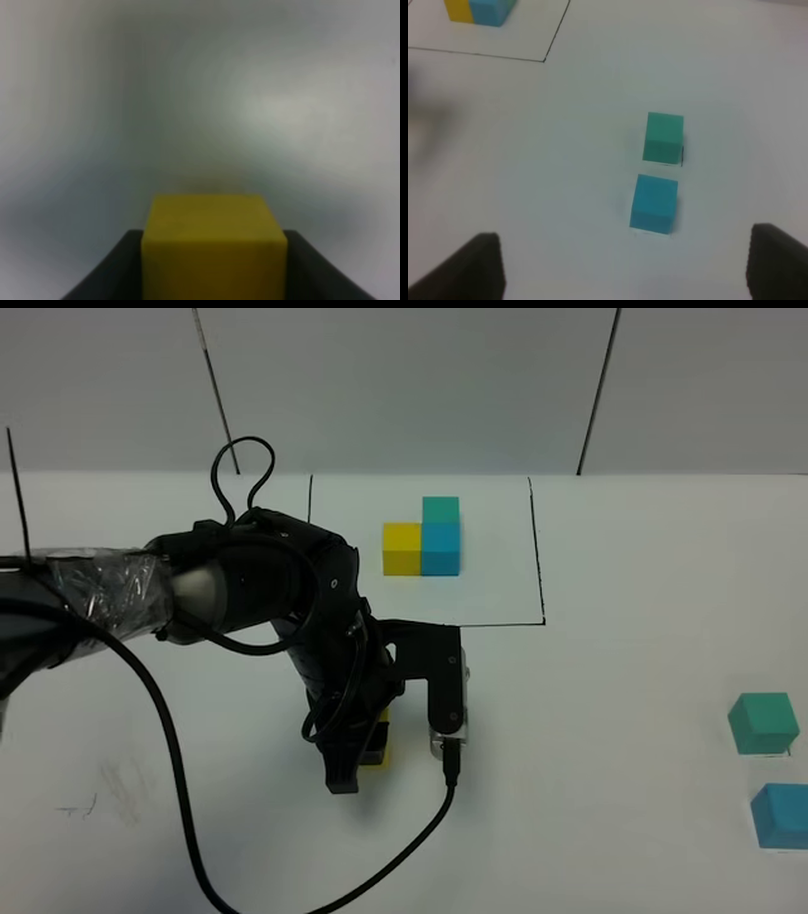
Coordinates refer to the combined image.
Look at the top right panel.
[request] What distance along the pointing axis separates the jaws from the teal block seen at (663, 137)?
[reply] Around 28.1 centimetres forward.
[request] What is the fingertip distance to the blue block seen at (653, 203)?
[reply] 24.3 centimetres, roughly.
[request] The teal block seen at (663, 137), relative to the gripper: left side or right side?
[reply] Confirmed: right.
